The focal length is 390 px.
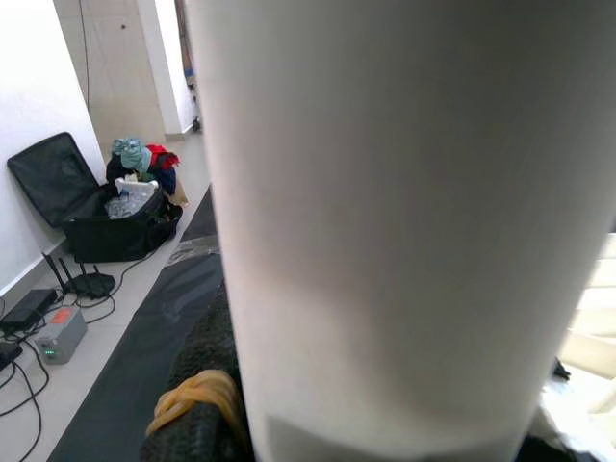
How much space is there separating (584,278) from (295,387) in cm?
5.0

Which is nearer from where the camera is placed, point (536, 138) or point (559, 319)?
point (536, 138)

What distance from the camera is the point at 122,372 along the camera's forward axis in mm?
312

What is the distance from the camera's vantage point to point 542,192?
0.155 ft

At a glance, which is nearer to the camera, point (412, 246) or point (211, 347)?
point (412, 246)

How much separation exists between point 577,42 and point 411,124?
19mm

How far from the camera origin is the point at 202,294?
394mm

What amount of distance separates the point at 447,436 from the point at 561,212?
38 millimetres

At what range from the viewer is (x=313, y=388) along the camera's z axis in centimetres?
6.1

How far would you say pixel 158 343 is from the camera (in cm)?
33.8

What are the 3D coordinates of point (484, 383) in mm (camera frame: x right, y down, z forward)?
(28, 25, 62)

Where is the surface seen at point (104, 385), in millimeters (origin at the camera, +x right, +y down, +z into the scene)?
(-158, 123, 303)

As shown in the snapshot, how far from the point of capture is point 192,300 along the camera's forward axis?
38.6cm

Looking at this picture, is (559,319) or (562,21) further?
(559,319)

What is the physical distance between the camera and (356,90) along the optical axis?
0.045 meters

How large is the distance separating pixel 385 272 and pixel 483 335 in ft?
0.071

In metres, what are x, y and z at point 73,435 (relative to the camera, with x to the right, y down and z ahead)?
(-0.161, 0.144, 0.269)

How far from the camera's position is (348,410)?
6.1 cm

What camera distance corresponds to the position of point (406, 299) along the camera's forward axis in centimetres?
5.1

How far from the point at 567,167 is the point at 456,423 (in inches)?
1.64

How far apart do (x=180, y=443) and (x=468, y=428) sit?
4.6 cm
